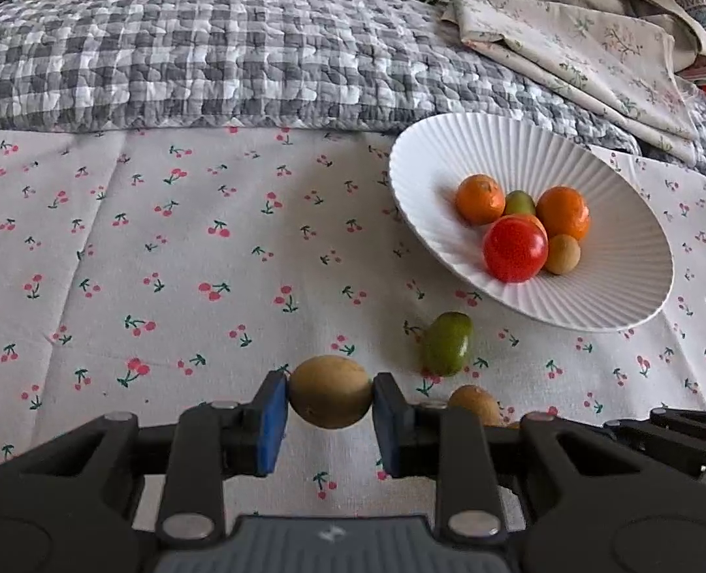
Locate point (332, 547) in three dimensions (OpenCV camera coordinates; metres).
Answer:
(-0.002, 0.035, 0.058)

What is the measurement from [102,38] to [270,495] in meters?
0.371

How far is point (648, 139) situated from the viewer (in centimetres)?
43.5

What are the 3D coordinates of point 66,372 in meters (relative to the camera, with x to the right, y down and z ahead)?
(-0.148, 0.046, 0.219)

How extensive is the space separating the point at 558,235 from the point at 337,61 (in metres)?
0.226

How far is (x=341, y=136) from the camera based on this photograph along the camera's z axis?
0.378 m

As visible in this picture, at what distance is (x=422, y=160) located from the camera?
330 millimetres

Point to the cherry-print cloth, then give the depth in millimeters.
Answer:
(89, 248), 271 millimeters

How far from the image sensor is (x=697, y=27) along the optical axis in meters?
0.471

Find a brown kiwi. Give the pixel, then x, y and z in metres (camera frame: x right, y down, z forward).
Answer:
(330,391), at (-0.006, 0.030, 0.137)

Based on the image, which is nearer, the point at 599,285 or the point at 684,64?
the point at 599,285

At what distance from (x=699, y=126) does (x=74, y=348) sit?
672 mm

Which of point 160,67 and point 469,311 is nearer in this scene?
point 469,311

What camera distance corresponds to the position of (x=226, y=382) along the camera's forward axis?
23.5 cm

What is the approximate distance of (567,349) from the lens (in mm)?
279

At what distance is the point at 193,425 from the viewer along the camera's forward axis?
92 millimetres

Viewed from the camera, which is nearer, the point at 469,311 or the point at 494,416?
the point at 494,416

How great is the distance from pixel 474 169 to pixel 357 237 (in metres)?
0.116

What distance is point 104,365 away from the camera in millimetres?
226
